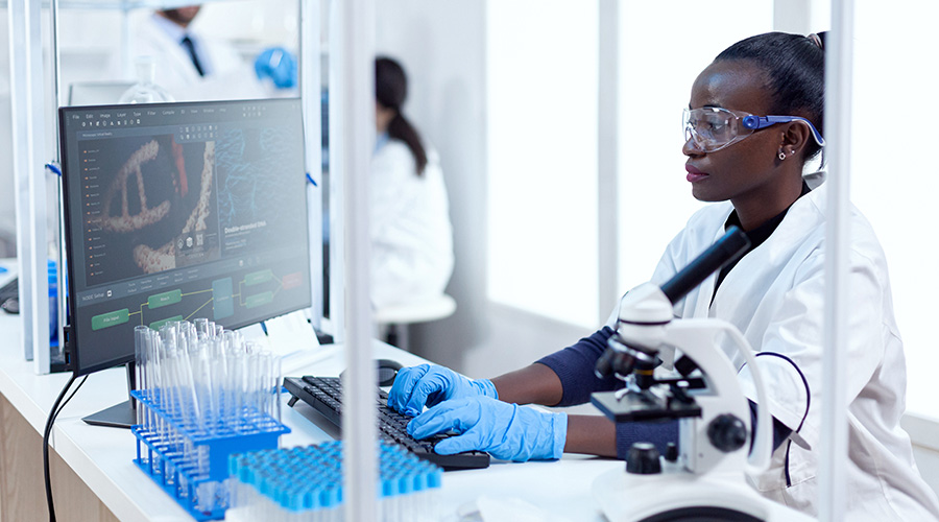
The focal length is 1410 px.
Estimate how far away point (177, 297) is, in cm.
226.5
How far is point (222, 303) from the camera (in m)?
2.349
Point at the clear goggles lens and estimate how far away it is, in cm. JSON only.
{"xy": [730, 126], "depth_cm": 232.4}
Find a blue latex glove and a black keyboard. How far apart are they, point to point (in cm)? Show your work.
Blue latex glove: at (494, 429), depth: about 203.6 cm
Black keyboard: at (386, 420), depth: about 213.6 cm
Offset across the image: about 16.1 cm
Depth offset = 213.6 - 203.6 = 10.0 cm
Total distance = sqrt(offset across the image^2 + depth offset^2) = sqrt(16.1^2 + 10.0^2) = 19.0 cm
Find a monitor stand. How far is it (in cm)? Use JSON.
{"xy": [118, 410], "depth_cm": 225.3}
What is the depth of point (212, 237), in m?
2.326
